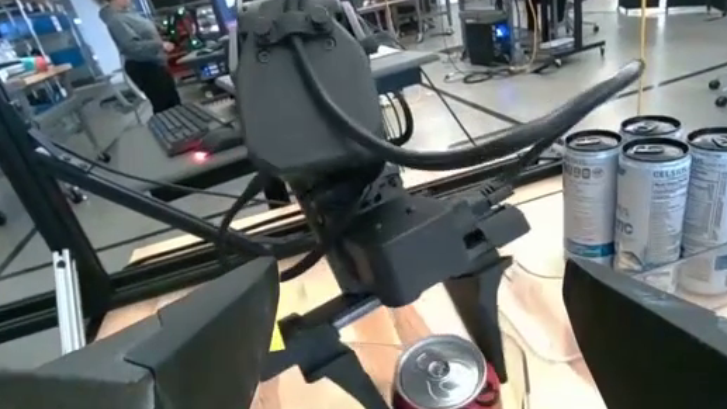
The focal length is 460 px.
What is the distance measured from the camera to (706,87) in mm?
3340

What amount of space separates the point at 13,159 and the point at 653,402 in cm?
67.1

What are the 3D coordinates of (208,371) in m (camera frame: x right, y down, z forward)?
(-0.025, 0.027, 0.074)

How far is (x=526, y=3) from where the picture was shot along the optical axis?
4.671 m

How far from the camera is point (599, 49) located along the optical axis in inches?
179.78

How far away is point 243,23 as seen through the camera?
0.673 feet

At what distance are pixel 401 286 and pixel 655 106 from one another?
374.7 cm

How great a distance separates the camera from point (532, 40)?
185.68 inches

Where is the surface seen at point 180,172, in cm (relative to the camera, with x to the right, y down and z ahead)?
(-38.4, -6.8, 96.6)

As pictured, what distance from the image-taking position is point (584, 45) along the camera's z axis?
4.532m

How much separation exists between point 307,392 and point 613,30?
5.896 m

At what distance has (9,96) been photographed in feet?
1.795

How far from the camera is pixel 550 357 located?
42.3cm

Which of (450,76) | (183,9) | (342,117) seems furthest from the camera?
(450,76)

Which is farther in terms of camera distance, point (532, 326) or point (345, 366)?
point (532, 326)

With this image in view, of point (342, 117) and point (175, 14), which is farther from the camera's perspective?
point (175, 14)

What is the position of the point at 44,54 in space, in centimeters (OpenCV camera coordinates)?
(-295.8, -139.5, 425.5)

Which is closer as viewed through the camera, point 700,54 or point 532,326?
point 532,326

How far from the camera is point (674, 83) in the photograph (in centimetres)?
354.3

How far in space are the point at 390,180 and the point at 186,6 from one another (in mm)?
4188

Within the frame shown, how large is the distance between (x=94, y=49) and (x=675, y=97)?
507.8 centimetres

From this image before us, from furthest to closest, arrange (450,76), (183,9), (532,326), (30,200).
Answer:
1. (450,76)
2. (183,9)
3. (30,200)
4. (532,326)

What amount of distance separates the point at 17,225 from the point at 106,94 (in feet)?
4.372
